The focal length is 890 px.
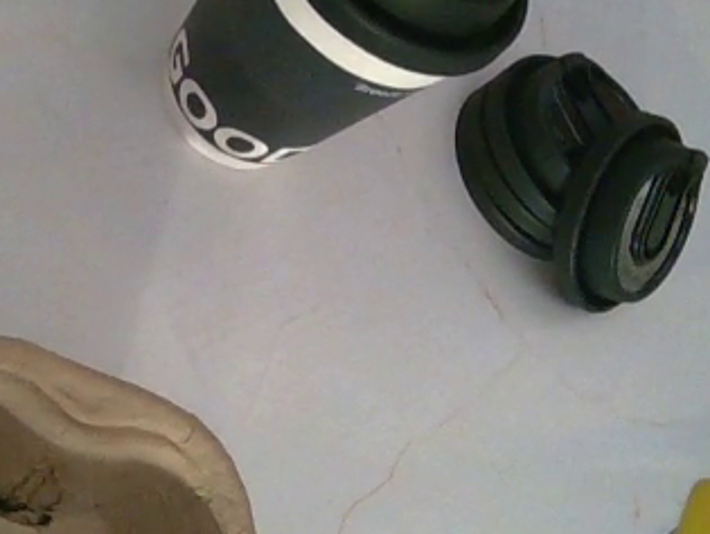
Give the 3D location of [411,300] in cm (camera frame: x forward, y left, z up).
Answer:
(36.5, -2.1, -1.3)

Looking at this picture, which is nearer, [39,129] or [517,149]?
[39,129]

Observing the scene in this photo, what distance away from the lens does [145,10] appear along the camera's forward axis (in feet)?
1.087

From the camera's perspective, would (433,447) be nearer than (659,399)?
Yes

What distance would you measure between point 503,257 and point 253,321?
0.131 metres

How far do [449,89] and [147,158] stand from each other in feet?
0.532

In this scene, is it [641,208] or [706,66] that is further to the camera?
[706,66]

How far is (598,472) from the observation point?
395mm

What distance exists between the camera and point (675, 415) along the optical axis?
433 mm

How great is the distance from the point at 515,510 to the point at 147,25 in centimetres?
23.5

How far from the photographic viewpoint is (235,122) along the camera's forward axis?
11.64 inches

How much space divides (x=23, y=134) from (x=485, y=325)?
8.00 inches

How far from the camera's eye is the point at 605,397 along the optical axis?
1.348ft

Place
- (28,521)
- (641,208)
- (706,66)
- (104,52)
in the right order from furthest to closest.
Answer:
(706,66), (641,208), (104,52), (28,521)

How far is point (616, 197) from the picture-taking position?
37.2cm

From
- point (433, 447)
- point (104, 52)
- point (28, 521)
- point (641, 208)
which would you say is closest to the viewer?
point (28, 521)

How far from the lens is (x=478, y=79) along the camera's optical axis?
428mm

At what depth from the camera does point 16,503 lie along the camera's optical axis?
0.226m

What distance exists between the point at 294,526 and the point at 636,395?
189mm

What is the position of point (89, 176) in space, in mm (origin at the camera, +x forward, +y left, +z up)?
(298, 92, 31)

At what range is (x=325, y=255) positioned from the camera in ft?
1.137

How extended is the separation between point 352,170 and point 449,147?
58mm

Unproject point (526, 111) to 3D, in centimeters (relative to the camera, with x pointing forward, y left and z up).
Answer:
(38.4, -7.1, 6.6)
